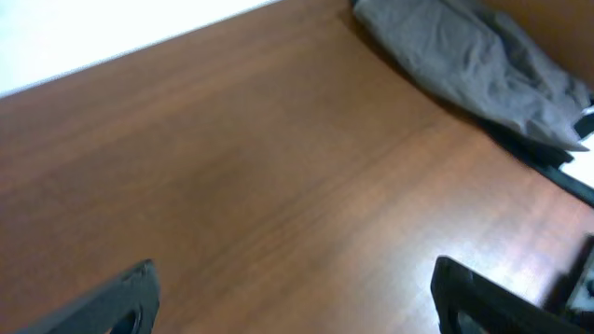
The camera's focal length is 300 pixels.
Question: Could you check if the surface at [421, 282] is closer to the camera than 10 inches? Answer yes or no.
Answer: No.

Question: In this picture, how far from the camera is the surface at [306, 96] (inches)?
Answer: 21.5 inches.

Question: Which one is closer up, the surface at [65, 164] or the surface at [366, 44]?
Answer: The surface at [65, 164].

